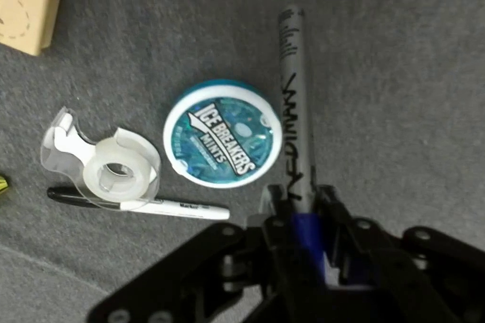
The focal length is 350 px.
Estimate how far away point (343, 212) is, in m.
0.141
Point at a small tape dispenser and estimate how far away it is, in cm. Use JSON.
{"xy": [110, 166], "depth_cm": 24.4}
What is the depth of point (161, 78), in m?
0.222
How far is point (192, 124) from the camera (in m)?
0.221
